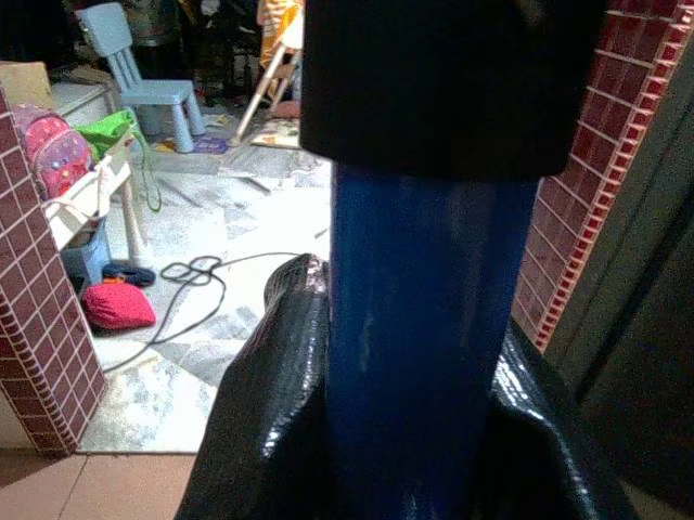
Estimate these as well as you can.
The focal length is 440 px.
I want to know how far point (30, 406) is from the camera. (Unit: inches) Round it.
32
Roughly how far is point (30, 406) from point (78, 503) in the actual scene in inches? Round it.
8
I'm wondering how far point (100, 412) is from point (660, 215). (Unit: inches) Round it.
44
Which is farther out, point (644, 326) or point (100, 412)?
point (100, 412)
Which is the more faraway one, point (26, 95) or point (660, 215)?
point (26, 95)
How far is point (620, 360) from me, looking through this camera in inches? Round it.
30
